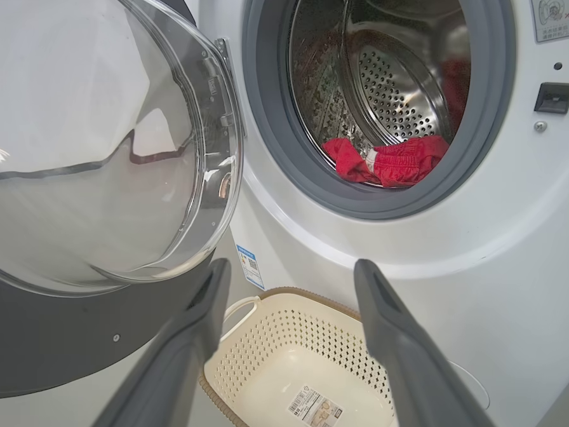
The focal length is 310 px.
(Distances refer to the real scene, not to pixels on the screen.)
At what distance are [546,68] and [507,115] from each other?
0.040 meters

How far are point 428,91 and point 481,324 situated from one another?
0.442 m

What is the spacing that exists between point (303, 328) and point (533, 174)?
16.56 inches

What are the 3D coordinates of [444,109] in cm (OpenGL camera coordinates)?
(30.5, 19.6, -58.6)

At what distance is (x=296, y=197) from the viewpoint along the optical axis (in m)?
0.477

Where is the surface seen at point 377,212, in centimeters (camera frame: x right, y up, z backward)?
(11.5, 0.0, -38.1)

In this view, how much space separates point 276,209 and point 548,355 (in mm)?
377

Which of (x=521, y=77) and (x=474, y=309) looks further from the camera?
(x=474, y=309)

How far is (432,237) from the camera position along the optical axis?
343 mm

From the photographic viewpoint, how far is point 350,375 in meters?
0.506

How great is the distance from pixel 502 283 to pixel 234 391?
0.425 metres

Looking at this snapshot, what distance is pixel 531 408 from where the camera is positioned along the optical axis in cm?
32.9

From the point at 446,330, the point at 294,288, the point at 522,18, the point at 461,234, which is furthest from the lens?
the point at 294,288

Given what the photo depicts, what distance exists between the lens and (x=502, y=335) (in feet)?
1.036

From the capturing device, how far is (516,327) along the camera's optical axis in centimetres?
30.1

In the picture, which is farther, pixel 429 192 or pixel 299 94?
pixel 299 94

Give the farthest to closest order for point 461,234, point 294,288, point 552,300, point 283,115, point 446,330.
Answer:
1. point 294,288
2. point 283,115
3. point 446,330
4. point 461,234
5. point 552,300

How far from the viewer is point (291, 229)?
500 millimetres

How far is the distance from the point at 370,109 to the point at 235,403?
599 millimetres

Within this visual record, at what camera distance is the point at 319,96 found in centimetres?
59.7

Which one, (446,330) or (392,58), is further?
(392,58)

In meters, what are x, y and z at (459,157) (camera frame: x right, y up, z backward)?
(0.160, 0.051, -0.282)

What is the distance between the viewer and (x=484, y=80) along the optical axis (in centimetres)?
24.1
